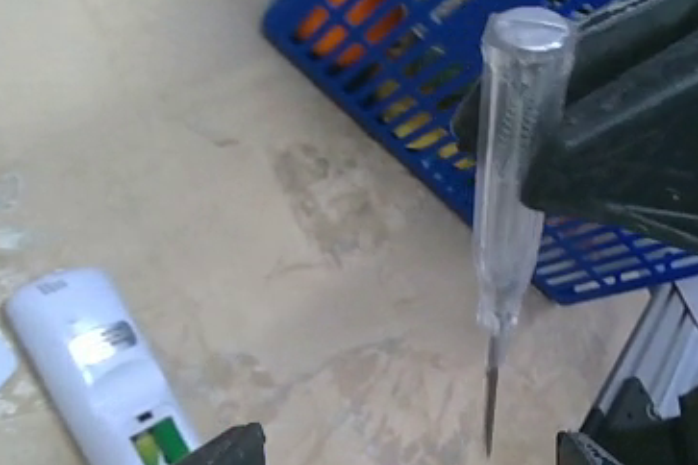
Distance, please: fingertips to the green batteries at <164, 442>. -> around 0.204 m
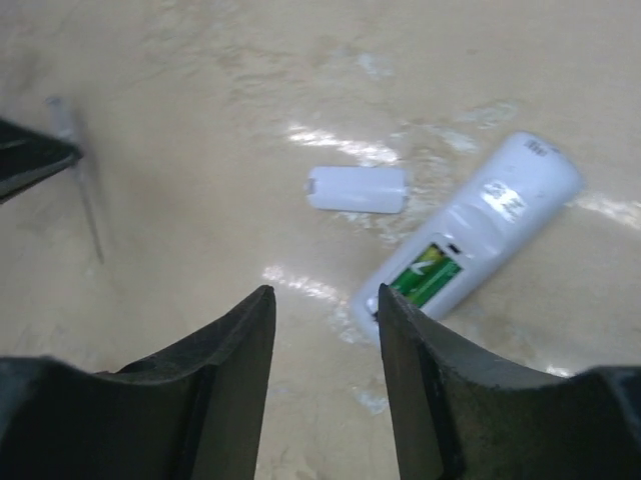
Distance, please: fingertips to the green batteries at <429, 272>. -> around 0.086 m
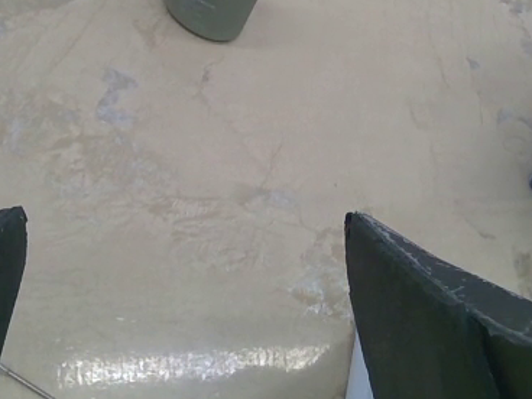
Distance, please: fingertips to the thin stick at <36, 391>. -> around 0.266 m
